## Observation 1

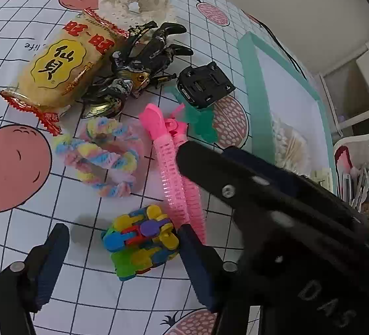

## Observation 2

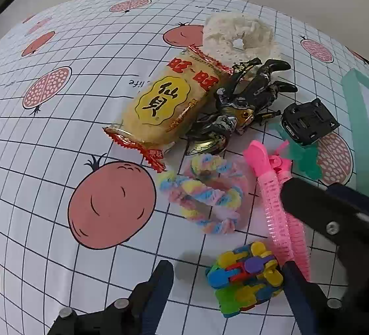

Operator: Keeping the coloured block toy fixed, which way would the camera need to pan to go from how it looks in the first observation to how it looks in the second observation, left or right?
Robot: left
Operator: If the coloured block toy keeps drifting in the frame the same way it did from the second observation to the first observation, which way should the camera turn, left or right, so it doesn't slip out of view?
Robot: left
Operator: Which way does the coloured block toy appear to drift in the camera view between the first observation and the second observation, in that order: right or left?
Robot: right
